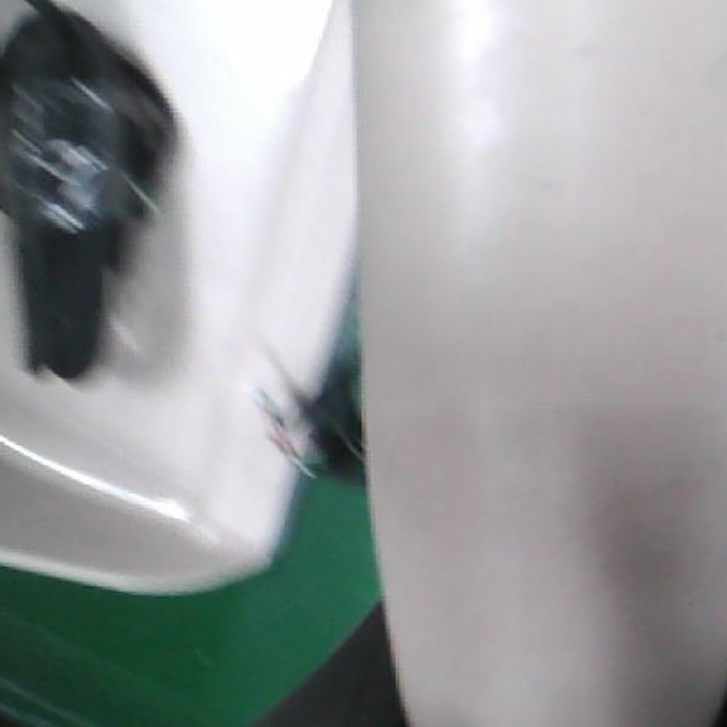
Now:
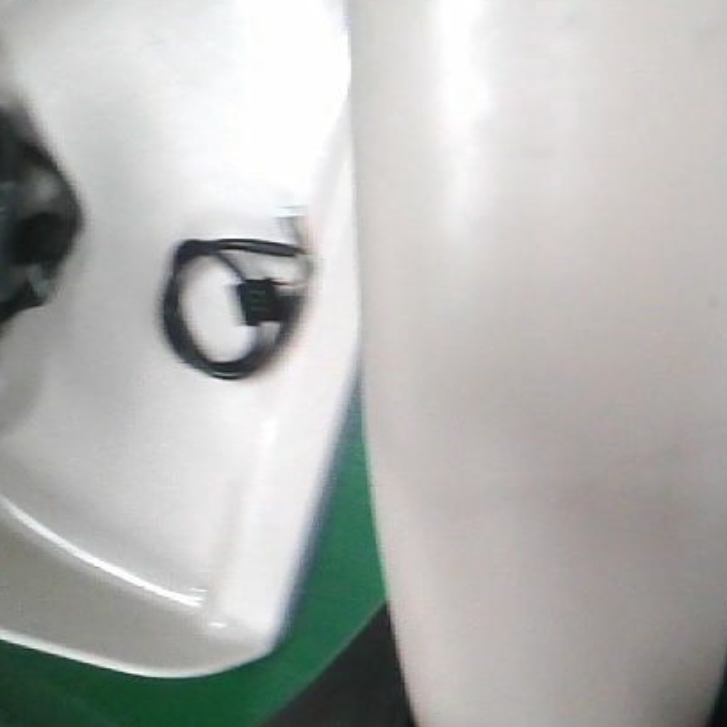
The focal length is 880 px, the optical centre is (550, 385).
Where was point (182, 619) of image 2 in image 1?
[165, 529]
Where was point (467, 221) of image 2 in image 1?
moved
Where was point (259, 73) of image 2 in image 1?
out of view
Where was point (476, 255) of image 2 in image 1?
moved
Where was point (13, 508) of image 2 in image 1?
out of view
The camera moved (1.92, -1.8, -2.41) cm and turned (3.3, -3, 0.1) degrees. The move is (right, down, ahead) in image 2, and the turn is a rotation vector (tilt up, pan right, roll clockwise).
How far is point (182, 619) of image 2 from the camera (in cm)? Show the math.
In image 1: (165, 529)
Lens distortion: small
Corrected for the turn = (165, 529) rotated by (-3.3, 3, -0.1) degrees = (215, 579)
Parallax in y = 579 - 619 = -40 px
Pixels from centre = 579 - 385 = 194 px
Depth = (focal length * move down - pixels from centre * move ahead) / parallax = (880 * (-1.8) - 194 * (-2.41)) / (-40) = (-1584 - (-467.54)) / (-40) = -1116.46 / (-40) = 27.9 cm
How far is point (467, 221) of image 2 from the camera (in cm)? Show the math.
In image 1: it moved, so can't triangulate
Depth ≈ 7.4 cm
